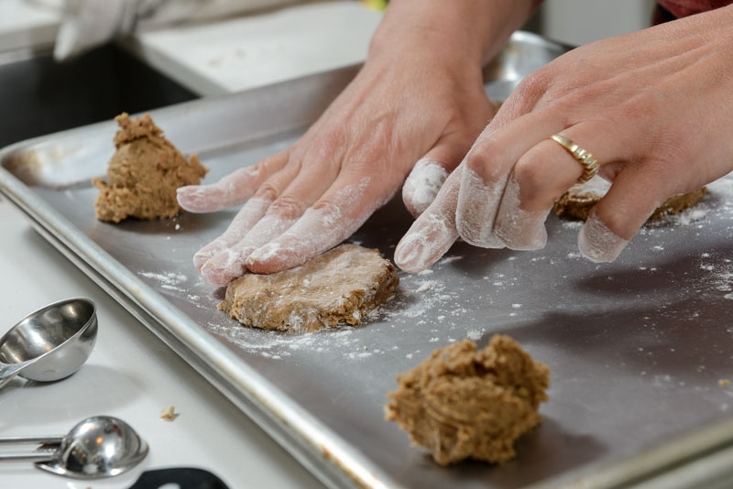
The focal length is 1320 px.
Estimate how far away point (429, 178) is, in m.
0.540
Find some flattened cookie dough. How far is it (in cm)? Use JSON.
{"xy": [313, 292], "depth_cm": 49.1}
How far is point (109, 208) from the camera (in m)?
0.580
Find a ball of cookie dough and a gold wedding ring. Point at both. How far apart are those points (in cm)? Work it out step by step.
Ball of cookie dough: at (471, 401), depth ~ 38.5 cm
Gold wedding ring: at (579, 157), depth ~ 43.8 cm
Offset across the image ~ 8.5 cm
Depth offset = 43.8 - 38.5 = 5.3 cm
Distance = sqrt(offset across the image**2 + depth offset**2) = sqrt(8.5**2 + 5.3**2) = 10.0 cm
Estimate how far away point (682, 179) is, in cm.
45.5
